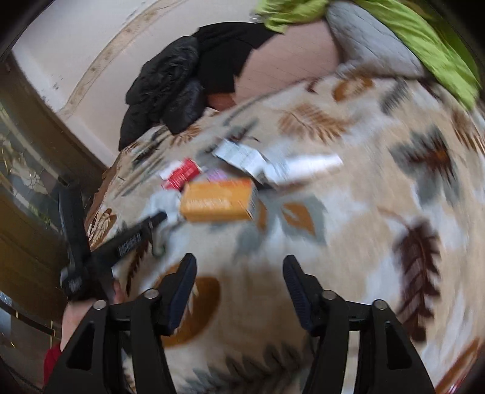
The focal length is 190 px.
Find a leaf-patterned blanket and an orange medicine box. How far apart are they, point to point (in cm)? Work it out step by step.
Leaf-patterned blanket: pixel (393, 227), depth ≈ 13.5 cm
Orange medicine box: pixel (226, 200), depth ≈ 21.9 cm
Gap across the image ≈ 16.8 cm
Depth gap = 21.9 - 13.5 = 8.4 cm
Distance = sqrt(gap across the image^2 + depth gap^2) = sqrt(16.8^2 + 8.4^2) = 18.8 cm
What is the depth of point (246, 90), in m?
0.490
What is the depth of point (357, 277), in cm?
13.1
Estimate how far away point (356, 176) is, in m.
0.189
